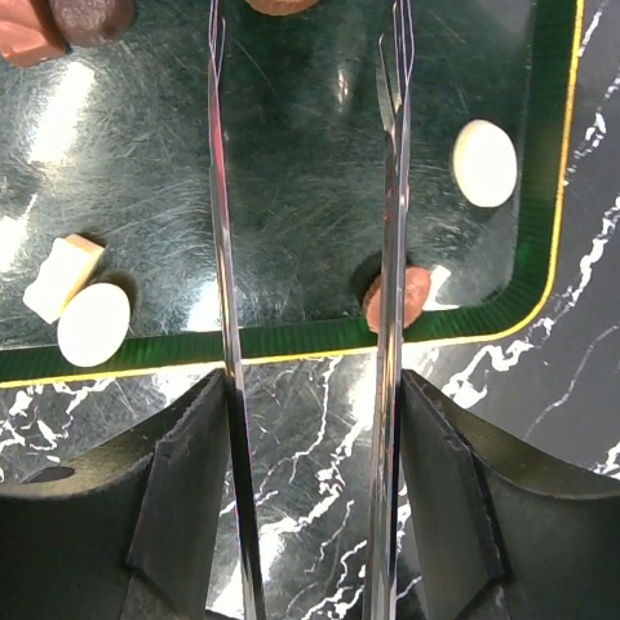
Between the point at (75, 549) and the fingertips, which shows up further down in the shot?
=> The point at (75, 549) is further down in the shot.
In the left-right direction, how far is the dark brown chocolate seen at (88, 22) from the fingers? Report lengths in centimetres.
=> From here, 8.3 cm to the left.
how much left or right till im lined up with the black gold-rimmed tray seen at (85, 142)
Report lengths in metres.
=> It's 0.097 m to the left.
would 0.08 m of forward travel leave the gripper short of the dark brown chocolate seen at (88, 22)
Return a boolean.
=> True
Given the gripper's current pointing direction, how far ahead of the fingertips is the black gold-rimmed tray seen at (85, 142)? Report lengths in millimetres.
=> 113 mm.
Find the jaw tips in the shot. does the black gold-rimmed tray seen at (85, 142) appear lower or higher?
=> In the shot, the black gold-rimmed tray seen at (85, 142) appears higher than the jaw tips.
